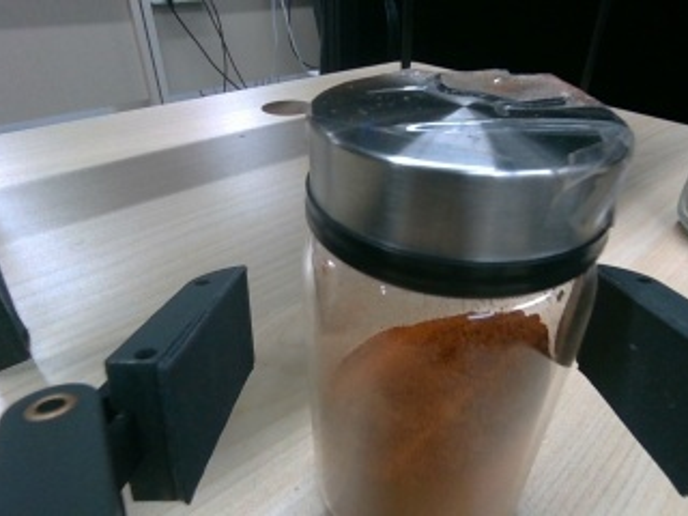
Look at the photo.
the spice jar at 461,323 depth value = 7.1 centimetres
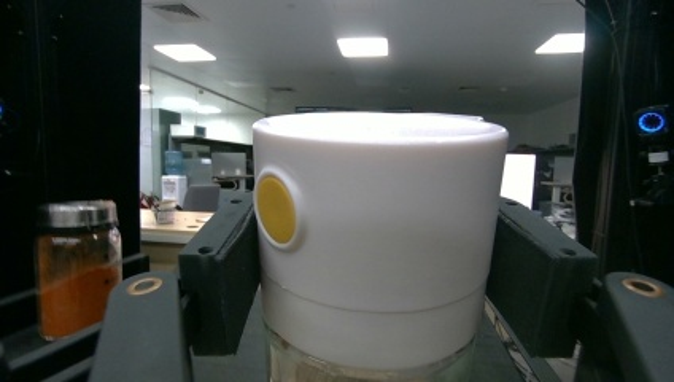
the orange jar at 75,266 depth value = 25.9 centimetres
